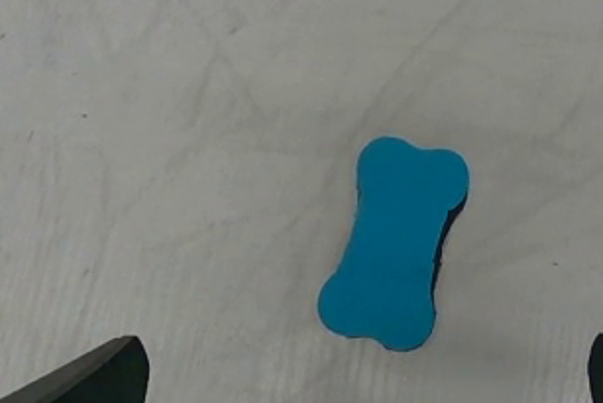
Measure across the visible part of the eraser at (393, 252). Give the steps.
Actual size ≈ 7.0 cm
Endpoints: (369, 337), (423, 148)
Size in pixels = √((423 − 369)² + (337 − 148)²) = 197 px
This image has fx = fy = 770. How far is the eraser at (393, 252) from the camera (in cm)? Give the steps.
Distance from the camera = focal length × actual size / size in pixels = 770 × 7.0 / 197 = 27.4 cm
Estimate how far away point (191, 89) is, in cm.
30.6
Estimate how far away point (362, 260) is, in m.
0.269
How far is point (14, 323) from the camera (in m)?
0.295
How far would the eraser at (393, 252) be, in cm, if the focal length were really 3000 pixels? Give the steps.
Distance from the camera = focal length × actual size / size in pixels = 3000 × 7.0 / 197 = 106.6 cm
